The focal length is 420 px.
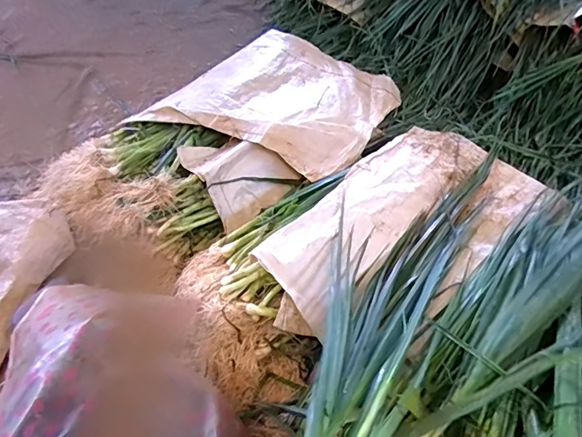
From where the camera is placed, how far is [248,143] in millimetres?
916

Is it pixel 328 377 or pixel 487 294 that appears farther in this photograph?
pixel 487 294

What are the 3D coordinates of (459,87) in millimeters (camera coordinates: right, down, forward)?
(480, -375, 1210)

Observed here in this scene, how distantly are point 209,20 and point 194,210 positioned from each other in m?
0.860

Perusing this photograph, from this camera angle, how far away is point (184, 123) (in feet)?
3.114

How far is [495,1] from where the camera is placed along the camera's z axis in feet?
3.902

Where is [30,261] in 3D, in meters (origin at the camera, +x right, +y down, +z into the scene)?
(-0.464, 0.077, 0.756)

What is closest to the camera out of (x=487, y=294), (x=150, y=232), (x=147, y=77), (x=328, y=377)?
(x=328, y=377)

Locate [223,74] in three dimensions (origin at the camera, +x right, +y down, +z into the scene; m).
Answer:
(-0.177, -0.378, 1.114)

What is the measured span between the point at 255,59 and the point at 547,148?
0.815 m

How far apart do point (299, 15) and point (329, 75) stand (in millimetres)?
344

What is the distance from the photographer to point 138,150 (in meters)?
0.927

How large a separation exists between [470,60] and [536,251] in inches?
30.41

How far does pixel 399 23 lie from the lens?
1.287 m

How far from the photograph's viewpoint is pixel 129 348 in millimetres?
451

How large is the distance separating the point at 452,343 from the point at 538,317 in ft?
0.366

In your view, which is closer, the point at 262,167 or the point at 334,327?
the point at 334,327

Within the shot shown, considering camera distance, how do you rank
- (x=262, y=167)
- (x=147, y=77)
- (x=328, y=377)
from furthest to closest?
(x=147, y=77) > (x=262, y=167) > (x=328, y=377)

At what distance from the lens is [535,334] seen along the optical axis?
1.729 ft

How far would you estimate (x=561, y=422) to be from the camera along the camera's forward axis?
1.379ft

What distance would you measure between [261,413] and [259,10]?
4.451 feet

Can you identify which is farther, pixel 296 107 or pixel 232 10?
pixel 232 10

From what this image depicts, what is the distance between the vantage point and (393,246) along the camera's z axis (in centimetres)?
74.2
